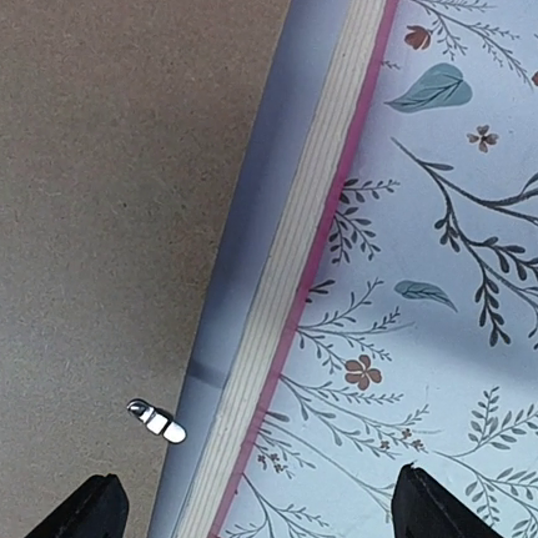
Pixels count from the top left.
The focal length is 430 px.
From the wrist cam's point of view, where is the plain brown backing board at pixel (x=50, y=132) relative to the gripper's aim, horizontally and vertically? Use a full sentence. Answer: Aiming the tool tip at the plain brown backing board without moving forward requires 69 mm left and 78 mm up.
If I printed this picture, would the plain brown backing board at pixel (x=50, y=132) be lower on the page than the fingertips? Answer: No.
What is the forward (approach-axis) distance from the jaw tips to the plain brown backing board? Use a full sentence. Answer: To be level with the plain brown backing board, the gripper must still advance 76 mm.
